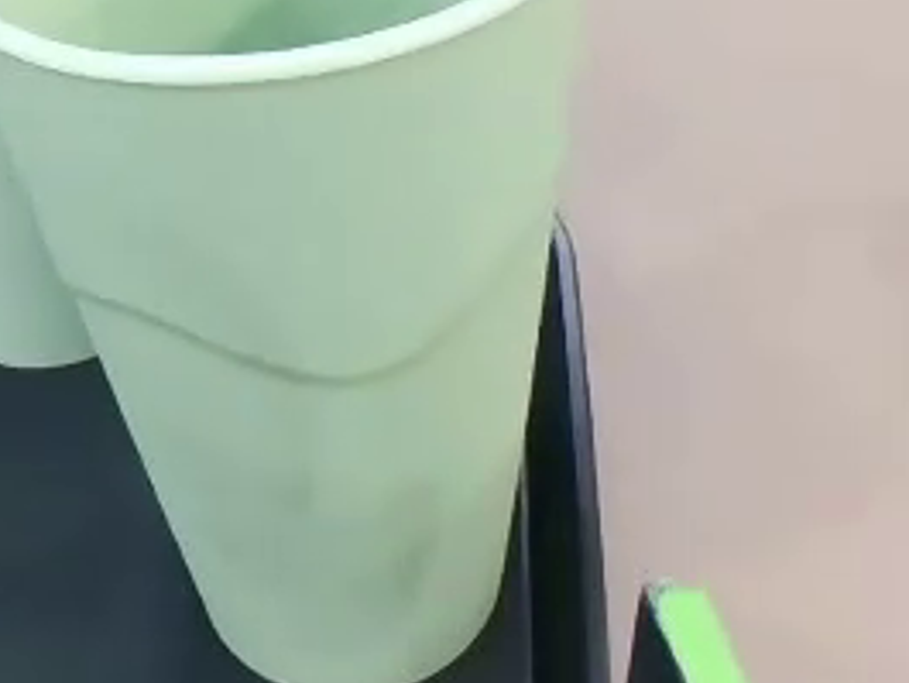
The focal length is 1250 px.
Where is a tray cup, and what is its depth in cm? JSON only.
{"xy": [269, 12], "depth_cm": 21.3}
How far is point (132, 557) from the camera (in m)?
0.273
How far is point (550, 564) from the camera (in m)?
0.255
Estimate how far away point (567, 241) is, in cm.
32.0
